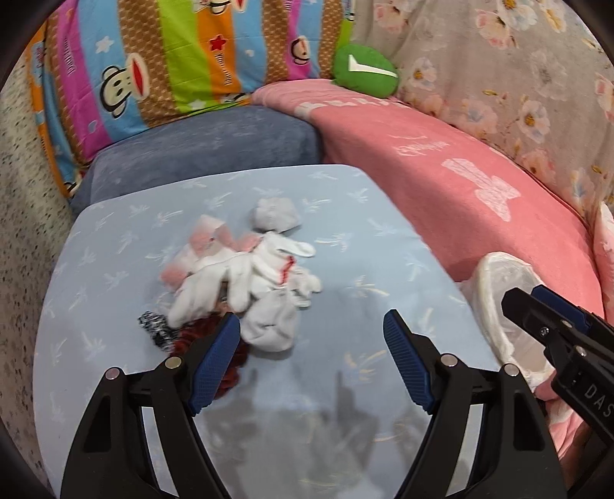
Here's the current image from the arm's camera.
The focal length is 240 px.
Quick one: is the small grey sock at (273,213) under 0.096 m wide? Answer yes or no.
yes
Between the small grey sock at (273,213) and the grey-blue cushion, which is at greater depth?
the grey-blue cushion
